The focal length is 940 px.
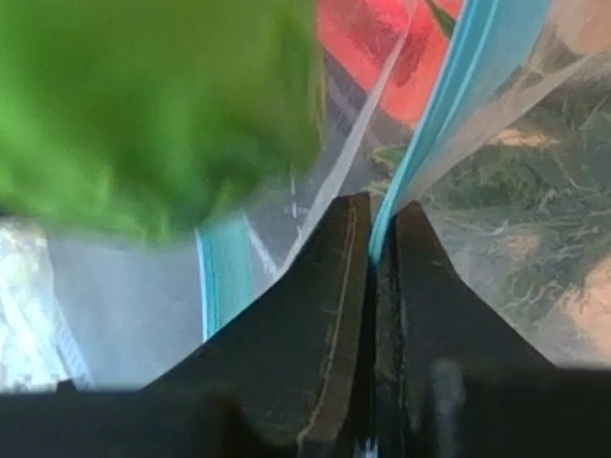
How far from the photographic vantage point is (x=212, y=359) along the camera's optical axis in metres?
0.087

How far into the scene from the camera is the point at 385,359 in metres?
0.091

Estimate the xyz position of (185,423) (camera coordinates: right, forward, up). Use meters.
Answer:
(-0.004, 0.038, -0.007)

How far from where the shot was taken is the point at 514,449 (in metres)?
0.033

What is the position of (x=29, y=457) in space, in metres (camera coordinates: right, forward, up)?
(-0.010, 0.035, -0.008)

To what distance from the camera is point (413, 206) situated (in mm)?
133

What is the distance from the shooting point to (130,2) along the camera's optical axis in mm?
87

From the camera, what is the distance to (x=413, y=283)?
4.15 inches

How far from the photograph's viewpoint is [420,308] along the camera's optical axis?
3.87 inches

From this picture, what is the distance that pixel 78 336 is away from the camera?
94.5cm

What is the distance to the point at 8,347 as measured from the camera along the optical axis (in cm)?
99.0
